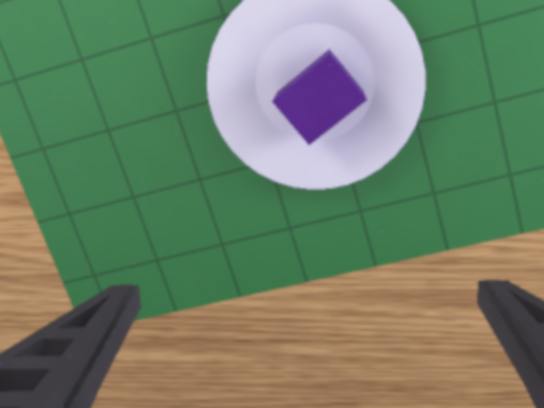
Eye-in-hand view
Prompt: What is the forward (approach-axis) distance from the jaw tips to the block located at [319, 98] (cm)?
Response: That'd be 24.8 cm.

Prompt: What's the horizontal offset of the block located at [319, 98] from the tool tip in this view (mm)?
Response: Something like 12 mm to the right.

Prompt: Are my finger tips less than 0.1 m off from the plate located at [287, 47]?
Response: No

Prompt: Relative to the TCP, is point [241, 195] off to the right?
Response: No

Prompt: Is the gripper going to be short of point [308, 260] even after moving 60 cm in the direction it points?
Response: No

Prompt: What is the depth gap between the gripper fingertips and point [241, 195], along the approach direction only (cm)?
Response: That'd be 29.6 cm.

